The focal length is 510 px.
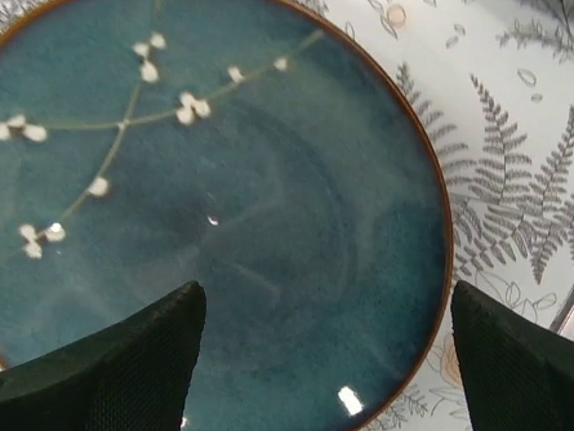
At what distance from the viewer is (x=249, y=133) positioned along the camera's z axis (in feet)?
0.696

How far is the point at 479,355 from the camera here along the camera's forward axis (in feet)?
0.376

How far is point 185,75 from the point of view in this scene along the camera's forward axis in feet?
0.675

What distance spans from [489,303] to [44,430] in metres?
0.093

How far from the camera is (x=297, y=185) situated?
0.706 ft

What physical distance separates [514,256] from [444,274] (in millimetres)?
46

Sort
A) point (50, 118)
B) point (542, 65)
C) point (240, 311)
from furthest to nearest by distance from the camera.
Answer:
point (240, 311) → point (50, 118) → point (542, 65)

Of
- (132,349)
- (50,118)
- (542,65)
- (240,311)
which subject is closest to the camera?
(132,349)

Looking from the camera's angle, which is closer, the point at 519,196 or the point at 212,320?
the point at 519,196

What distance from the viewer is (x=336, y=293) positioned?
223 mm

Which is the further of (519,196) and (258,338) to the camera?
(258,338)

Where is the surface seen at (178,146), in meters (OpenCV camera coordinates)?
(-0.046, -0.029, 0.220)

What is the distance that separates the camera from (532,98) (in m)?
0.201

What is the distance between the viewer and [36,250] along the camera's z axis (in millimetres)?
237

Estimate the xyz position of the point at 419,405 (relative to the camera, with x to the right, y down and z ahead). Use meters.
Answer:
(0.067, 0.096, 0.248)

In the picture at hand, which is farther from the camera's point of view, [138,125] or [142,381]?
[138,125]

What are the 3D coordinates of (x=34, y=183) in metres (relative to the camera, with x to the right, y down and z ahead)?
(-0.109, -0.014, 0.228)

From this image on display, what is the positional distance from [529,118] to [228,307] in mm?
156

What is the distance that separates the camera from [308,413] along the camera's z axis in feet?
0.757

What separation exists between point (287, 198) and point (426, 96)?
72mm

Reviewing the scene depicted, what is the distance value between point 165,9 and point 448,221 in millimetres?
130

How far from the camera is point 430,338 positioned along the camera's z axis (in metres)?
0.205

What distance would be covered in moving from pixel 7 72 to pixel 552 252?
0.237 m
